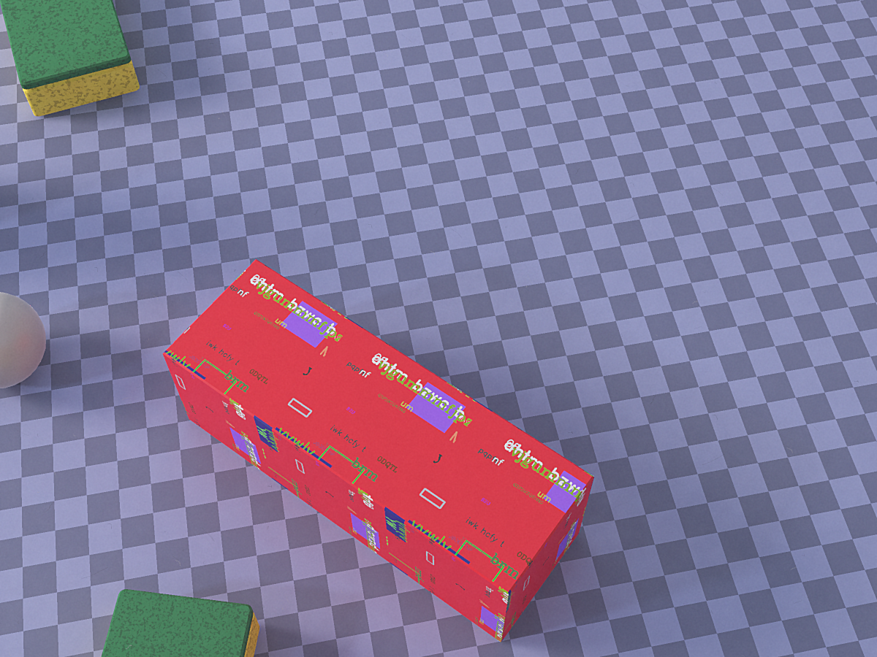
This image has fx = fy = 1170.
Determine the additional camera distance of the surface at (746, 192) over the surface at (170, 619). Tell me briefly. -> Approximately 6.1 inches.
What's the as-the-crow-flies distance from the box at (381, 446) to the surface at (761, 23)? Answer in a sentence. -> The distance is about 15.8 inches.
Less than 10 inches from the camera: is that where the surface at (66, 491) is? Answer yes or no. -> no
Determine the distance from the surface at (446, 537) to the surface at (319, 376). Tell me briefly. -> Roughly 3.7 inches in a straight line.
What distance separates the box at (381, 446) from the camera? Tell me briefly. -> Looks like 19.9 inches.
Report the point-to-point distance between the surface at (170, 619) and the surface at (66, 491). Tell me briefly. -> Estimated: 4.0 inches.
